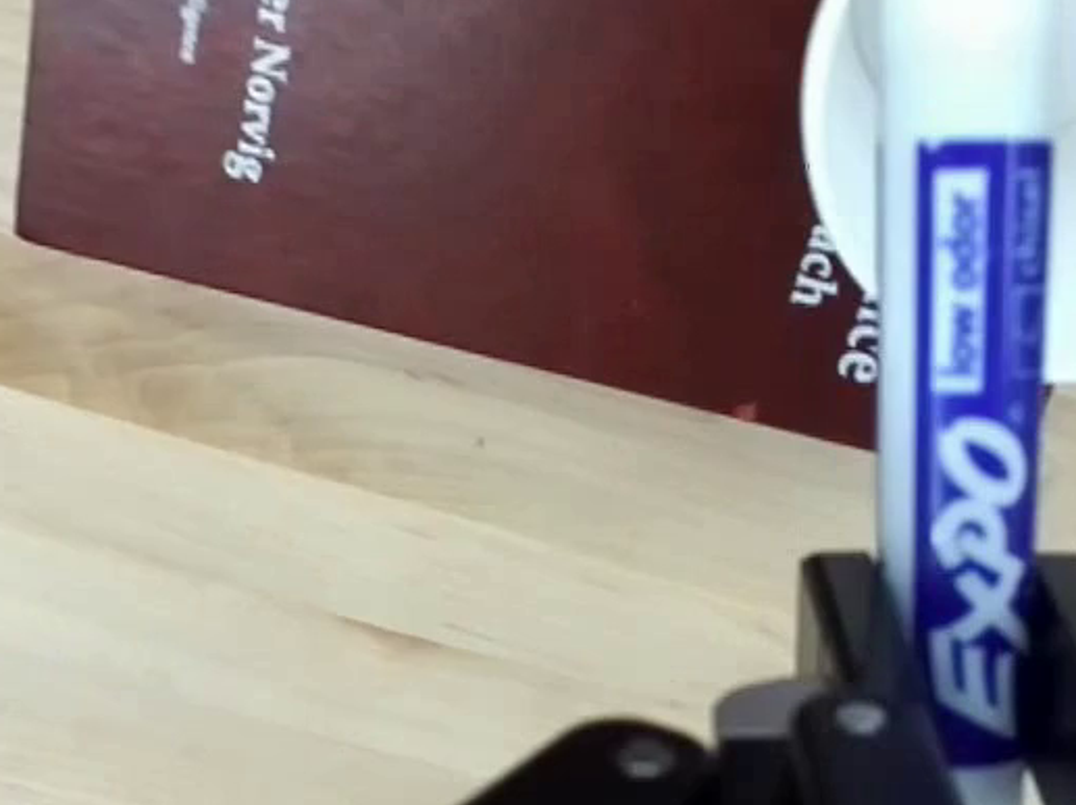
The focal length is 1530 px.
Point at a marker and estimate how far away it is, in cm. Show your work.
Pixel: (962, 221)
Edge pixels: (879, 398), (1041, 400)
Size in the image = √((1041 − 879)² + (400 − 398)²) = 162 px
True size ≈ 1.6 cm
Distance = focal length × true size / size in the image = 1530 × 1.6 / 162 = 15.1 cm
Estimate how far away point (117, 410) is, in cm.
41.3
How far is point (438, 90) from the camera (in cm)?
33.7
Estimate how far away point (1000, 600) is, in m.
0.158
